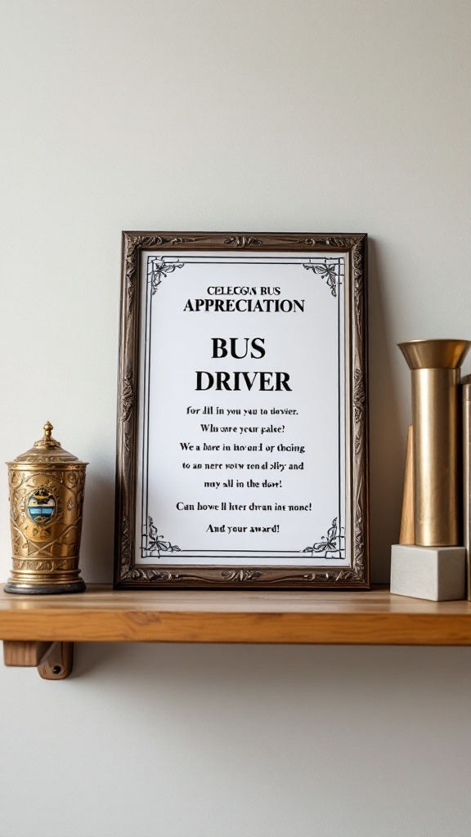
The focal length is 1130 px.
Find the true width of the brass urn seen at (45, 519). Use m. 0.069 meters
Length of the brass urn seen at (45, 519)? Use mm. 168 millimeters
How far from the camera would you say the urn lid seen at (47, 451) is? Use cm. 112.8 centimeters
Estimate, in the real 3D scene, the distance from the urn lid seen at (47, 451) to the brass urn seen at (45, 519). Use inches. 2.7 inches
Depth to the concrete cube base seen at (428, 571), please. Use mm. 1076 millimeters
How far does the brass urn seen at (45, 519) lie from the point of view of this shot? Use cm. 110.8 centimeters
